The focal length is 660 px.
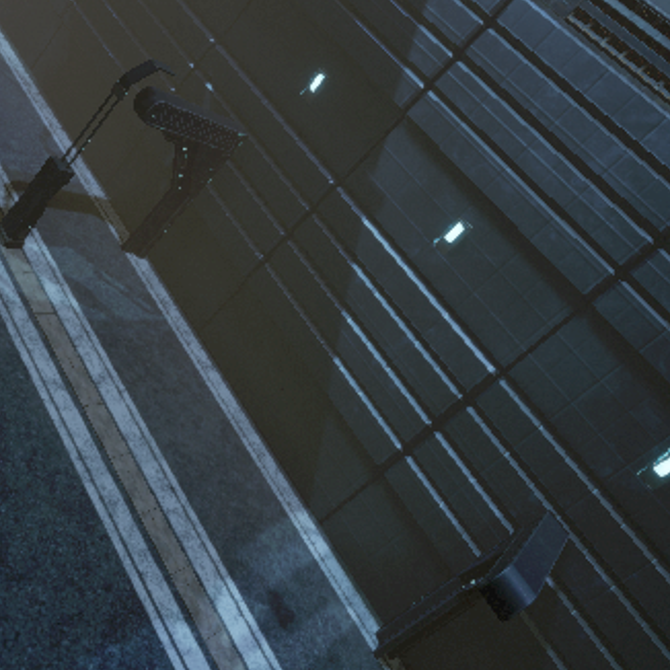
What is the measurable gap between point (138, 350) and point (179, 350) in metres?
1.48

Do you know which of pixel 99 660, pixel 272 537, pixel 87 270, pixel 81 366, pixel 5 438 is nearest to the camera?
pixel 99 660

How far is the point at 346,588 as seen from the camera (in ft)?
53.0

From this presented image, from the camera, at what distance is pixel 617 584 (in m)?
14.0

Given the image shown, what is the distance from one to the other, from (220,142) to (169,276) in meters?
4.40

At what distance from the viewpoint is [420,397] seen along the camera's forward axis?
15.4 m

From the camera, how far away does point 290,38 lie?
16837 mm

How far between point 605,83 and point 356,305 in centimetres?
724

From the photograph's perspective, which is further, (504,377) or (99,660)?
(504,377)

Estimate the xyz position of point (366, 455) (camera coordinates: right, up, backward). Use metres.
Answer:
(0.70, -2.73, -16.30)

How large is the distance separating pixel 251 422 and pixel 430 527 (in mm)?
5233

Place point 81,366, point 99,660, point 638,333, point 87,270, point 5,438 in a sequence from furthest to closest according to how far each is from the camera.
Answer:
point 87,270
point 81,366
point 638,333
point 5,438
point 99,660

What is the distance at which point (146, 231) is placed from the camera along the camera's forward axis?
726 inches

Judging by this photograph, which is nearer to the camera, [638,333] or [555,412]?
[638,333]

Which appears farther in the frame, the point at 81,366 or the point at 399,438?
the point at 399,438

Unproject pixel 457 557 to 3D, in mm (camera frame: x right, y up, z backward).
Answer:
(2569, -4657, -15184)

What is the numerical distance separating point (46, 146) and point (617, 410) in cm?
1711

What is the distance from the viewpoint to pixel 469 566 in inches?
586

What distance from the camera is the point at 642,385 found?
44.5ft

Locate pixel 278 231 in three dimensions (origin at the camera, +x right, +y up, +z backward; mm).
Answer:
(-1518, 2804, -16962)

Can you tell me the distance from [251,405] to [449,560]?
607 cm

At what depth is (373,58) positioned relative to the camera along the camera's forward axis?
15.6 metres

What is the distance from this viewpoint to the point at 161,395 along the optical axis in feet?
51.4
